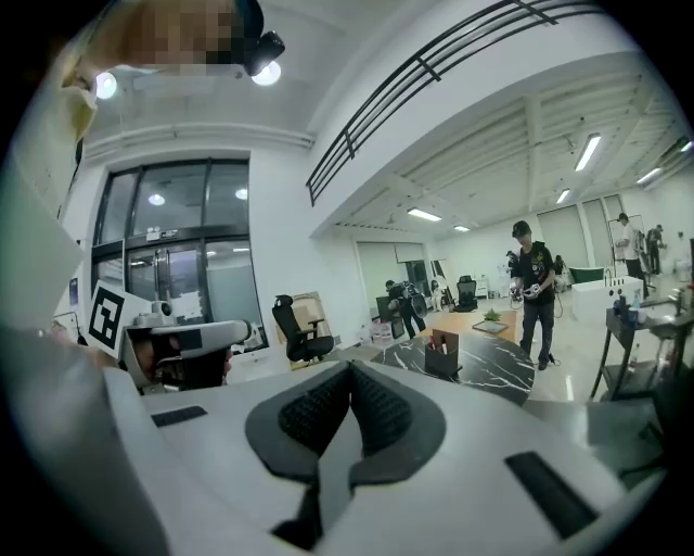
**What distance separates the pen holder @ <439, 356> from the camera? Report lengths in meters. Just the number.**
0.69

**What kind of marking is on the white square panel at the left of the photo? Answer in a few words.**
A black-and-white square marker code

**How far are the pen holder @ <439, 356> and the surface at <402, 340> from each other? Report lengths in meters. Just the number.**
3.53

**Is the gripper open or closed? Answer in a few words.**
Closed, with its tips together

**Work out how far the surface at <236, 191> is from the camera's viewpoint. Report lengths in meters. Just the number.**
3.12

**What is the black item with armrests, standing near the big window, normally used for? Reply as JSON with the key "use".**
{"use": "sitting on"}

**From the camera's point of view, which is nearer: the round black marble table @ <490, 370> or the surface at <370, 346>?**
round black marble table @ <490, 370>

